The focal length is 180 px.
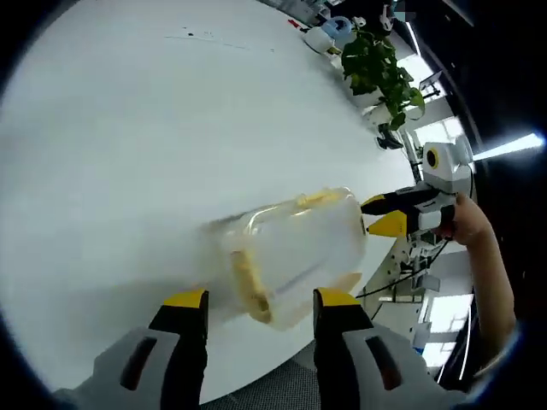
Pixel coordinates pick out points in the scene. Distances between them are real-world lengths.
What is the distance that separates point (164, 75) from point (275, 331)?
1.225ft

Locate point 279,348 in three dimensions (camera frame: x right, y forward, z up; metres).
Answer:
(0.013, 0.195, -0.198)

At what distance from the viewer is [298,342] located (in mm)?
216

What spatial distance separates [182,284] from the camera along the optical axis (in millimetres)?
149

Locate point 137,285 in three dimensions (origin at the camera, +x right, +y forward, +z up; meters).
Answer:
(-0.123, 0.122, -0.073)

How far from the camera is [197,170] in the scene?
0.178 meters

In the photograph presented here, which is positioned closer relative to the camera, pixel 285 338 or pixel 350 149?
pixel 285 338

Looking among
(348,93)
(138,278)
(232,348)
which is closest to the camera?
(138,278)

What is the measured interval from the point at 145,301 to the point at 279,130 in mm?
281

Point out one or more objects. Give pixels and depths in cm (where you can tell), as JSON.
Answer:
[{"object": "yellow latch", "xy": [248, 286]}, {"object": "white table", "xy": [128, 128], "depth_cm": 13.5}, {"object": "clear plastic food container", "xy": [295, 248]}, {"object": "leafy potted plant", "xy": [380, 64]}]

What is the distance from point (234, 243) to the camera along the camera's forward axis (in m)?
0.189

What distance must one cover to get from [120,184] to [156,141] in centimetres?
5.9

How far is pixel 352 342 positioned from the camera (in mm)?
50

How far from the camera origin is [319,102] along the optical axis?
35.4 cm

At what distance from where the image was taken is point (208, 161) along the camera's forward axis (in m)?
0.187

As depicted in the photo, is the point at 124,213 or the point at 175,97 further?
the point at 175,97

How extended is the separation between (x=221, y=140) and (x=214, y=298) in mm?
177

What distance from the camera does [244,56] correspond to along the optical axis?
250mm
